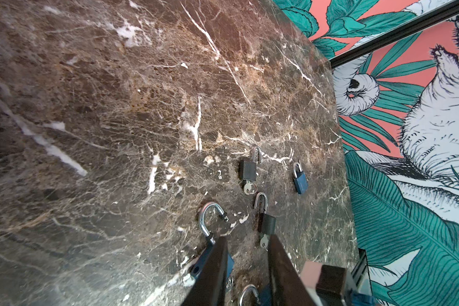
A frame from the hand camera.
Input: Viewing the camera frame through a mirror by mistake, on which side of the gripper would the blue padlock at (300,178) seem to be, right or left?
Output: left
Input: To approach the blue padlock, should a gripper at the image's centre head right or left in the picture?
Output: right
